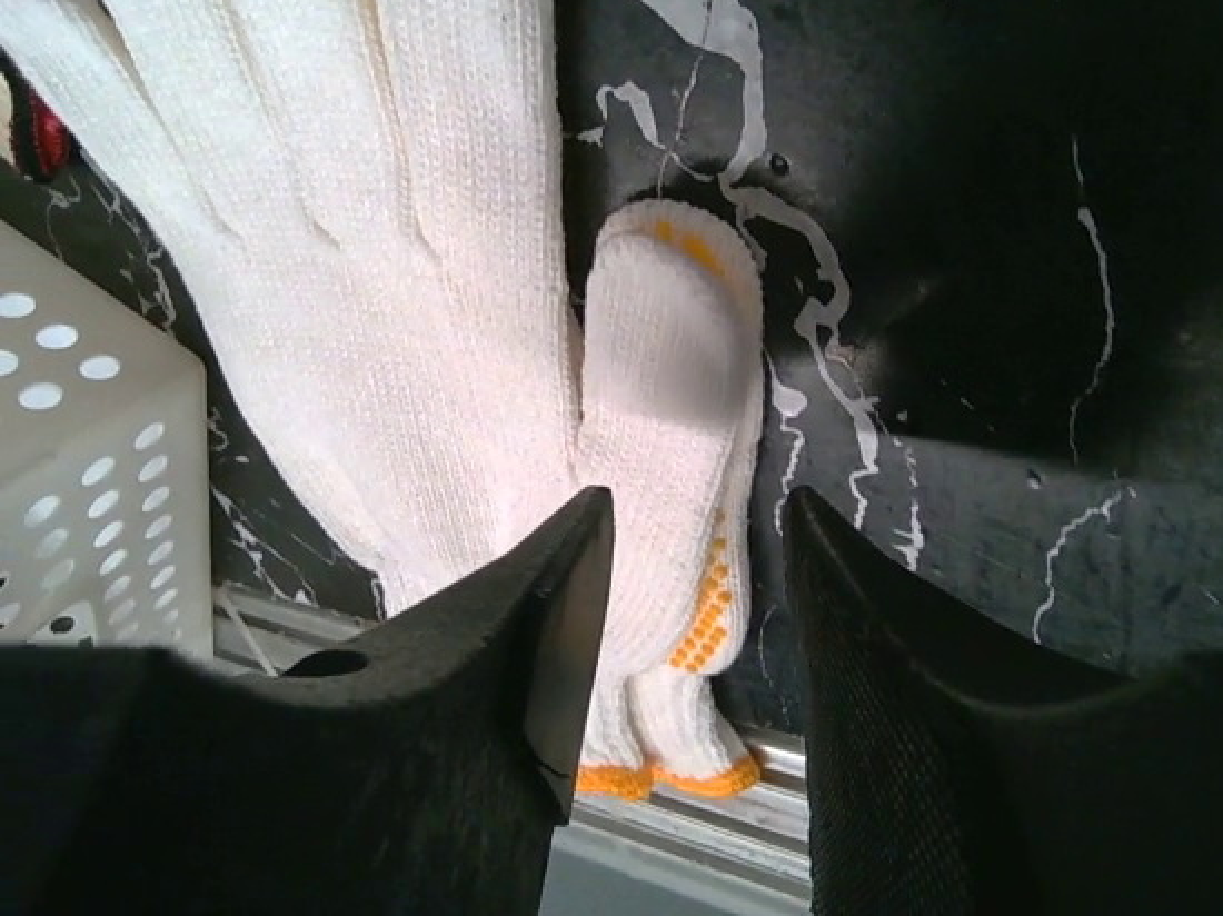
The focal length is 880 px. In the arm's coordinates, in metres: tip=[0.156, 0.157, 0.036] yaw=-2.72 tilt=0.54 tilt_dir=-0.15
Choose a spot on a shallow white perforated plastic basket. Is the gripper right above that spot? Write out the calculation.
Shallow white perforated plastic basket: at (105, 565)
Going straight down, the gripper lands at: (735, 459)
Offset right in the picture ≈ -0.185 m
Offset up in the picture ≈ -0.082 m
Picture right, in the arm's axes = (cos(yaw), sin(yaw)) = (cos(-2.72), sin(-2.72)) = (-0.912, -0.409)
Picture up, in the arm's axes = (-sin(yaw), cos(yaw)) = (0.409, -0.912)
Move = offset right · picture right + offset up · picture up = -0.185 · (-0.912, -0.409) + (-0.082) · (0.409, -0.912) = (0.135, 0.150) m
Goal = tip + move = (0.156, 0.157) + (0.135, 0.150) = (0.291, 0.307) m
Distance to move = √(0.135² + 0.150²) = 0.202 m
Lined up (within 0.02 m)? 0.202 ≥ 0.02, so no
